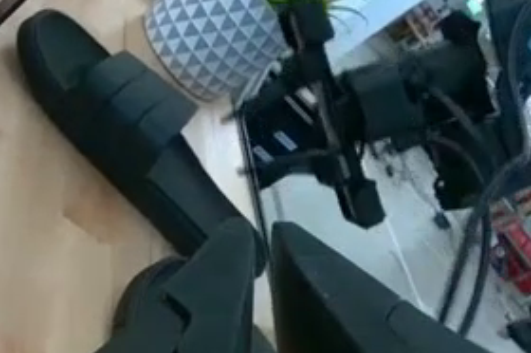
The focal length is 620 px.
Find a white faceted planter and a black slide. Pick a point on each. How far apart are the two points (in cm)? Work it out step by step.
White faceted planter: at (215, 37), depth ~ 57.9 cm
Black slide: at (114, 107), depth ~ 39.6 cm
Offset in the image plane ~ 10.1 cm
Depth offset = 57.9 - 39.6 = 18.3 cm
Straight-line distance = sqrt(offset in the image plane**2 + depth offset**2) = sqrt(10.1**2 + 18.3**2) = 20.9 cm
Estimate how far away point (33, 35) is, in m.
0.399
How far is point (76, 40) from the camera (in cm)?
43.5
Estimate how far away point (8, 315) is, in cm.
27.9
